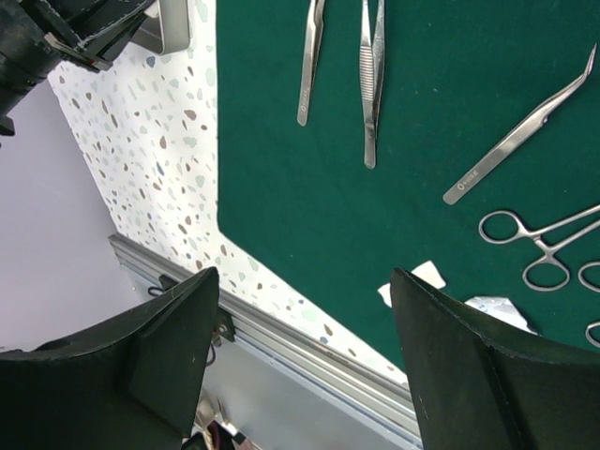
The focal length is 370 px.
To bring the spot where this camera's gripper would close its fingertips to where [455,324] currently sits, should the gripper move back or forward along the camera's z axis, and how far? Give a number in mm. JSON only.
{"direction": "back", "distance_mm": 62}

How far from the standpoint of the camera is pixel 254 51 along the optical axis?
1.016 ft

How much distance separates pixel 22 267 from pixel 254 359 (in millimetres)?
477

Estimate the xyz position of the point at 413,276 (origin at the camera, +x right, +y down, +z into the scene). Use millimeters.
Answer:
(38, 16, 132)

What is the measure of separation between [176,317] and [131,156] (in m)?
0.53

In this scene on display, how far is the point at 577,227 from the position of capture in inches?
8.80

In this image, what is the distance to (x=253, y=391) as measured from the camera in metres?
0.74

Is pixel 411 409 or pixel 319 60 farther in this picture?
pixel 411 409

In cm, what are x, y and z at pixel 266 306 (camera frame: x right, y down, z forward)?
(-5.8, 10.6, 52.2)

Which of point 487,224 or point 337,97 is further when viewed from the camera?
point 337,97

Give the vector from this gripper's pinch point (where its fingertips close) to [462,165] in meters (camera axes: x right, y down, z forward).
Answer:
(0.106, -0.062, 0.099)

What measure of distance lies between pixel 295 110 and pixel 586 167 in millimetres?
210

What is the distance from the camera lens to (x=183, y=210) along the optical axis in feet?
1.76

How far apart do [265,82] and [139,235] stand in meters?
0.50

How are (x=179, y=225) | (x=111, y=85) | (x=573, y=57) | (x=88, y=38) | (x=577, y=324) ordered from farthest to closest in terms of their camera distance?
(x=179, y=225) → (x=111, y=85) → (x=88, y=38) → (x=577, y=324) → (x=573, y=57)

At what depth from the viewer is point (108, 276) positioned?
2.761 feet

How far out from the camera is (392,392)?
0.44m

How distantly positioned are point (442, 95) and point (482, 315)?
18.2 cm

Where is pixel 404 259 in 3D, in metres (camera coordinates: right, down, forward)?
(0.084, 0.025, 0.321)

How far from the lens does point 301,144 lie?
0.33 m

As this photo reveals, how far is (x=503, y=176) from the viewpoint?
235 millimetres

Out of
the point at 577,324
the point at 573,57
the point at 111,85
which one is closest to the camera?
the point at 573,57

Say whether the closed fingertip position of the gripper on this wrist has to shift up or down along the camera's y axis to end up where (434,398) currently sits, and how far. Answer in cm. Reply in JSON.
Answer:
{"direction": "down", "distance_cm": 2.7}

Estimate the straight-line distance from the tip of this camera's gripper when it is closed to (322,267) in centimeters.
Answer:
25.1

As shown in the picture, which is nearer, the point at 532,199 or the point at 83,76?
the point at 532,199

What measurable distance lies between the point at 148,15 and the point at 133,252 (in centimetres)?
51.9

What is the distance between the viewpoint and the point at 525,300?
0.883 ft
